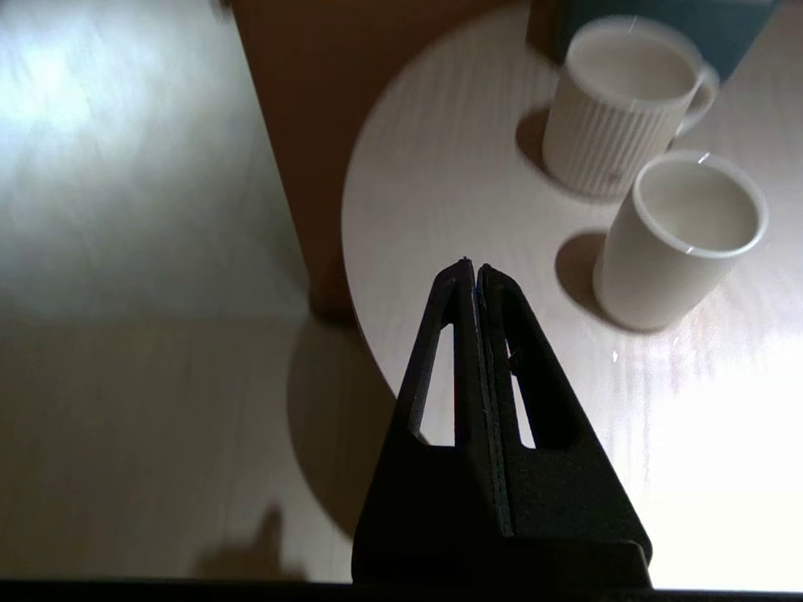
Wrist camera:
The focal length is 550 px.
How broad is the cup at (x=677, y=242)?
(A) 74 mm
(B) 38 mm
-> (A) 74 mm
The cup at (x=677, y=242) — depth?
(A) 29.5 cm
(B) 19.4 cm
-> (A) 29.5 cm
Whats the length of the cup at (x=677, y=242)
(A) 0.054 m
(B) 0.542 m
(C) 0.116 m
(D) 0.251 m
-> (C) 0.116 m
